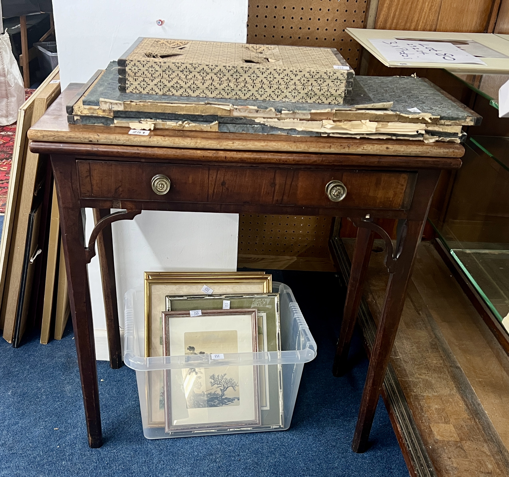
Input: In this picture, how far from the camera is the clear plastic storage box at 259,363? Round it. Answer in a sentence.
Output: It's about 6 feet away.
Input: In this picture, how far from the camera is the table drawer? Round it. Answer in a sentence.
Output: It's about 5 feet away.
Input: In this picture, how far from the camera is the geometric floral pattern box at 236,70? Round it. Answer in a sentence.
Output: It's about 5 feet away.
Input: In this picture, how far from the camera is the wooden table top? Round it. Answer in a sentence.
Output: It's about 5 feet away.
